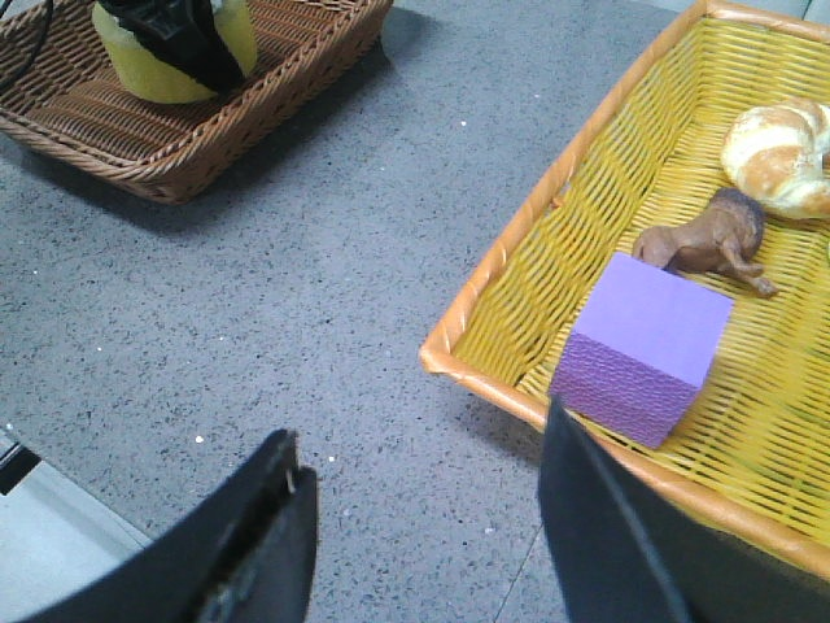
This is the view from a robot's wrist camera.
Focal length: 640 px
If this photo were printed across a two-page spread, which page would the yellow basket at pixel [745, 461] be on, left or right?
right

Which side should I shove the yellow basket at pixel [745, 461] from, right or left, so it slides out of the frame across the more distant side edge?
right

